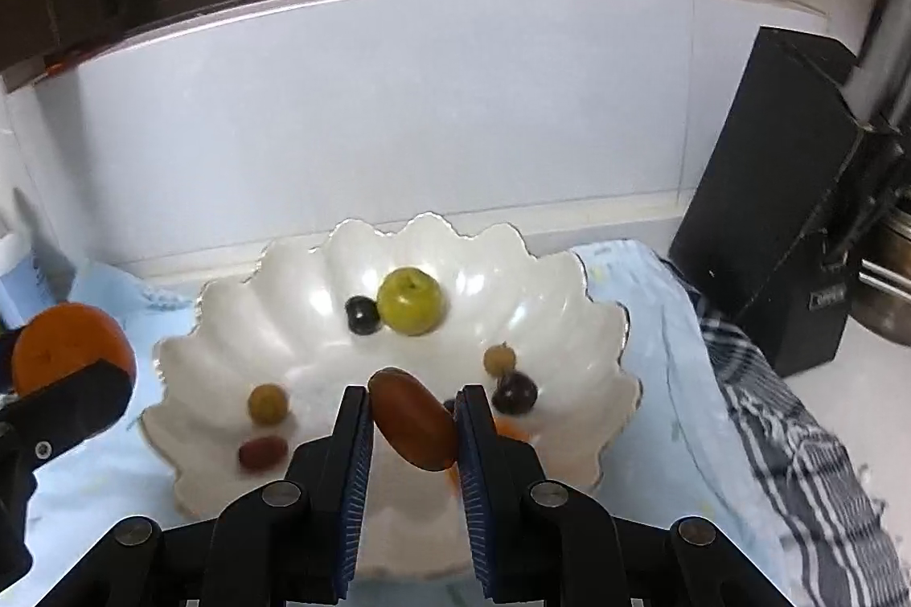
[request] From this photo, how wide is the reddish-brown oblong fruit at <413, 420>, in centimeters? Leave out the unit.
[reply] 1.6
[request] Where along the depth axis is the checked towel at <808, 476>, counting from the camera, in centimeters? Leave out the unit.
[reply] 21.5
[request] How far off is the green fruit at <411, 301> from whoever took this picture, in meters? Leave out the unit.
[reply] 0.343
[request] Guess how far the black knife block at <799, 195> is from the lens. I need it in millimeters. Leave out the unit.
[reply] 231
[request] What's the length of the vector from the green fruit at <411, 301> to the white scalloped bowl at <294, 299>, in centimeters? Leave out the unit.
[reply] 9.3
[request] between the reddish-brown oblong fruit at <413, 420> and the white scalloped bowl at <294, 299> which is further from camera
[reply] white scalloped bowl
